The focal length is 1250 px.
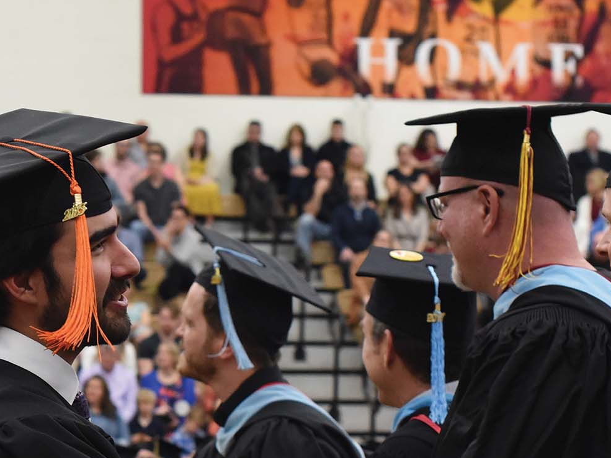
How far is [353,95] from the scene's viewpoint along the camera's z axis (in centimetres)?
1941

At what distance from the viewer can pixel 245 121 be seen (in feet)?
62.7

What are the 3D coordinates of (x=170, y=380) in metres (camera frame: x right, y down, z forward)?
(-1.34, 1.50, 12.50)

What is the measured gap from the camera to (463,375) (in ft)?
11.4

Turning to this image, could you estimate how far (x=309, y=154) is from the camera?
18.2 metres

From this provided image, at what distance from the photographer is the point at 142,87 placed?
19146 millimetres

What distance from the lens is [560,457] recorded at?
3.19 metres

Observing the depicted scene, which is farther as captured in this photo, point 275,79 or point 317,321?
point 275,79

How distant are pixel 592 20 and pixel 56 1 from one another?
846cm

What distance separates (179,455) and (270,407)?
12.0 feet

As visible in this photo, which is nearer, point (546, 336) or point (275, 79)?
point (546, 336)

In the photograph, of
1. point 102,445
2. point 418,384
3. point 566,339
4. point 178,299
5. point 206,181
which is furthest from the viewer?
point 206,181

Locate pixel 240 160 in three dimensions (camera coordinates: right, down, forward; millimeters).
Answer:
(-931, -996, 18139)

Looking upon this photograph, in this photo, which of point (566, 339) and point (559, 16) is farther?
point (559, 16)

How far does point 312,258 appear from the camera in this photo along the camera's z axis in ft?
54.8

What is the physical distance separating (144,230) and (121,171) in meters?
1.35

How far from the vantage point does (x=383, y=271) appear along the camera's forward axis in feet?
14.7

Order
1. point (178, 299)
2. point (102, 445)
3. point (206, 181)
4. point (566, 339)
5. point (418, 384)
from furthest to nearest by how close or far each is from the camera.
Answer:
point (206, 181) → point (178, 299) → point (418, 384) → point (566, 339) → point (102, 445)

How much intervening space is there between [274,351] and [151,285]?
1104 centimetres

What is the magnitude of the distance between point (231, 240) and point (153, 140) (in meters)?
13.9

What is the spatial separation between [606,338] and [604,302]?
0.54 feet

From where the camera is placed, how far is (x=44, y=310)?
2.85 meters

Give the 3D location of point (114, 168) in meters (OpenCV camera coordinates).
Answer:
(-2.62, -0.84, 17.32)
